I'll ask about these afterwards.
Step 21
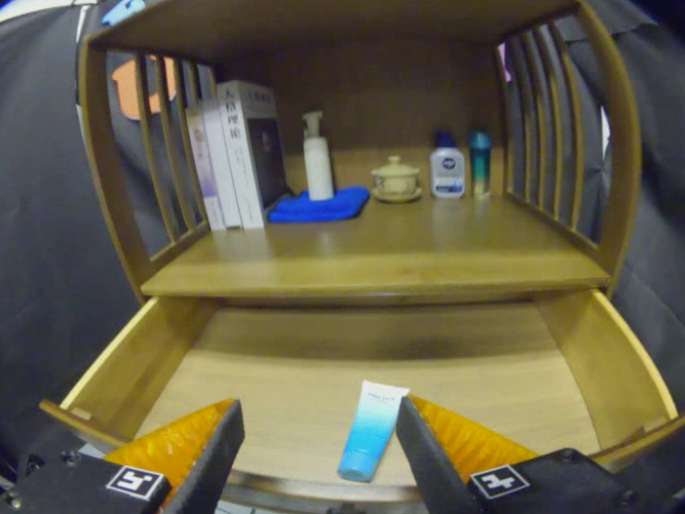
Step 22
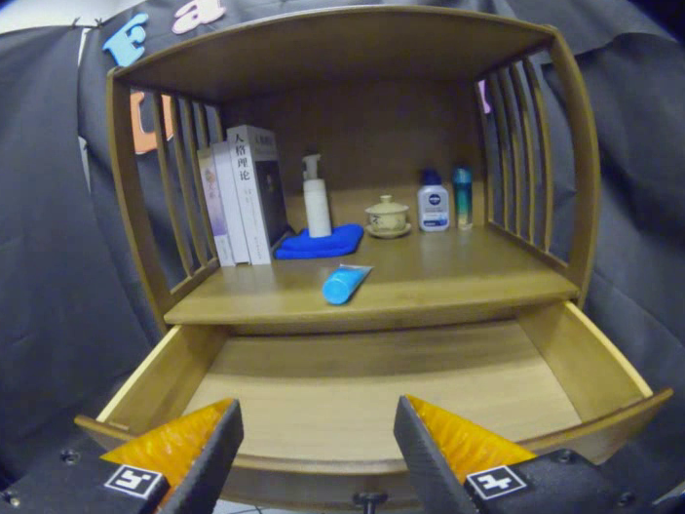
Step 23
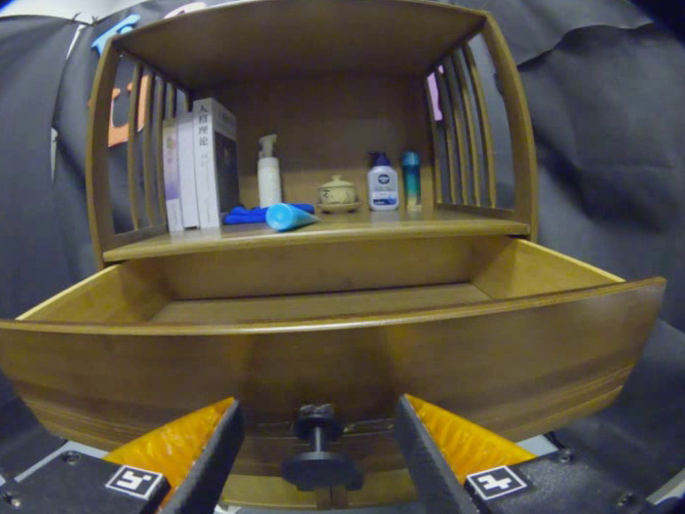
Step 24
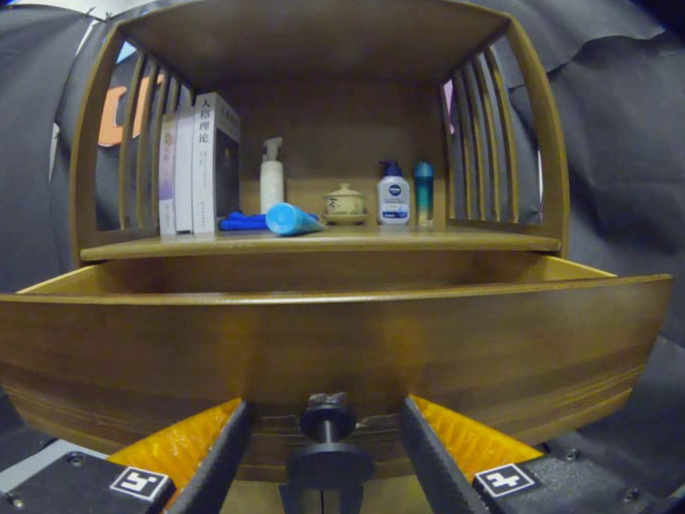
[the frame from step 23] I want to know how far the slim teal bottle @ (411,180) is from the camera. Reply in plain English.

The estimated depth of the slim teal bottle @ (411,180) from the camera is 63.5 cm.

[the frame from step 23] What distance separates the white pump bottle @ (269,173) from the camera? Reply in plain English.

The distance from the camera to the white pump bottle @ (269,173) comes out to 58.7 cm.

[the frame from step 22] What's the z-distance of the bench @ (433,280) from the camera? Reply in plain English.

The camera depth at the bench @ (433,280) is 39.0 cm.

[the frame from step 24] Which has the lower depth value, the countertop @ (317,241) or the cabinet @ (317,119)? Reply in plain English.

Between the countertop @ (317,241) and the cabinet @ (317,119), the one more in the foreground is the countertop.

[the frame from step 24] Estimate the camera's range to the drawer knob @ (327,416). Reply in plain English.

The camera depth at the drawer knob @ (327,416) is 12.2 cm.

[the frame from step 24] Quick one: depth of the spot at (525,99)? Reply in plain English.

The range from the camera to the spot at (525,99) is 75.5 cm.

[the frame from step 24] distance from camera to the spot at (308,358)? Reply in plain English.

The distance from the camera to the spot at (308,358) comes out to 13.0 cm.

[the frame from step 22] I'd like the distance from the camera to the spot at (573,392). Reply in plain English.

Relative to the camera, the spot at (573,392) sits at a depth of 26.0 cm.

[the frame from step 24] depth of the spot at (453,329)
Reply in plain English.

The camera is separated from the spot at (453,329) by 13.4 cm.

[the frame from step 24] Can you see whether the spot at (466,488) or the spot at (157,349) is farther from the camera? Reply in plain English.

Looking at the spot at (466,488) and the spot at (157,349), the one further back is the spot at (157,349).

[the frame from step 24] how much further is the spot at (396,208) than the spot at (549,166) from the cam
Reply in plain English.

Taking the spot at (549,166) as the reference, the spot at (396,208) is farther away by 28.9 cm.

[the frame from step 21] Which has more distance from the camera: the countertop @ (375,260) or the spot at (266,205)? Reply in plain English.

Ranking the spot at (266,205) and the countertop @ (375,260) by depth, the farther comes out as the spot at (266,205).

